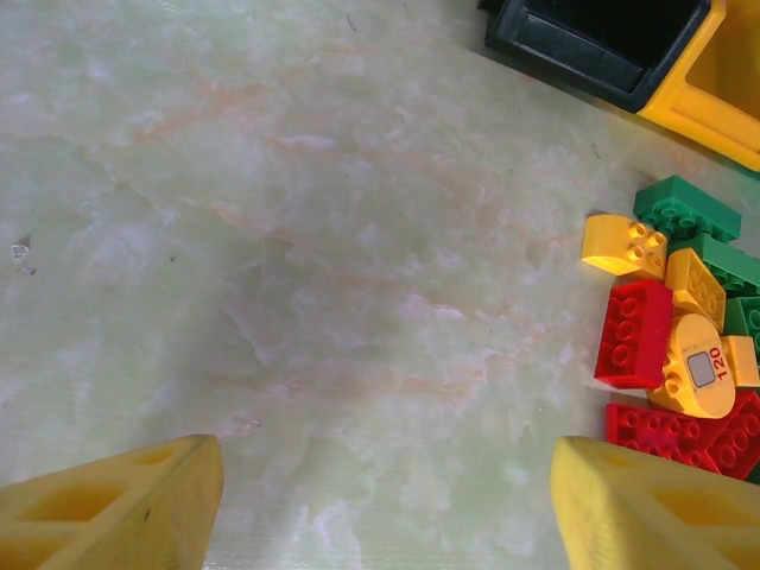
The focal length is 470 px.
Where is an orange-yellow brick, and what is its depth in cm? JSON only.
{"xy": [621, 246], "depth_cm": 29.7}
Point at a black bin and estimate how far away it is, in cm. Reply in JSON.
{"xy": [610, 48], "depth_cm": 29.5}
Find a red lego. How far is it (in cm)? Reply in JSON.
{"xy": [639, 309], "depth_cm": 28.4}
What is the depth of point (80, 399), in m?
0.198
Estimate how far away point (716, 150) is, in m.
0.338
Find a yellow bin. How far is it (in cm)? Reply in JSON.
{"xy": [705, 100], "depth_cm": 31.6}
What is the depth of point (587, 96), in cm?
34.4
